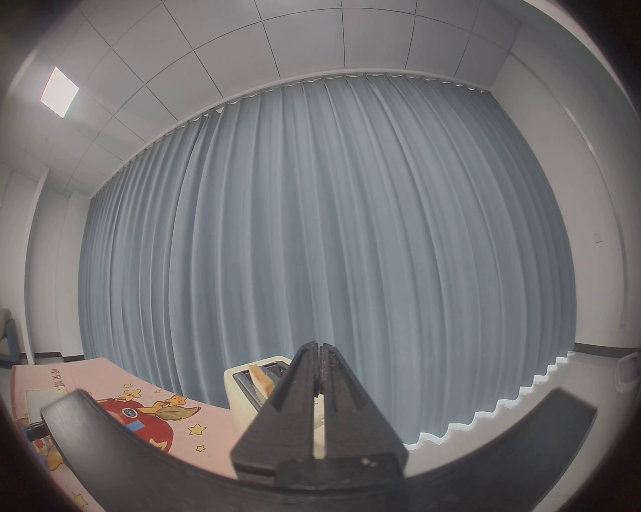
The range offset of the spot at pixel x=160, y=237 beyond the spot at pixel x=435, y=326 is 0.288 m.
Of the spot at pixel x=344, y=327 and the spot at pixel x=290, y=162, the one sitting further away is the spot at pixel x=290, y=162.
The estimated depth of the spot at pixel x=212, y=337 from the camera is 0.885 m.
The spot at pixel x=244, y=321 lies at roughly 0.847 m from the camera.
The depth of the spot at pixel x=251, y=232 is 0.914 m.
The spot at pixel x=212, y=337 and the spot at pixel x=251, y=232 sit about 0.681 m from each other.
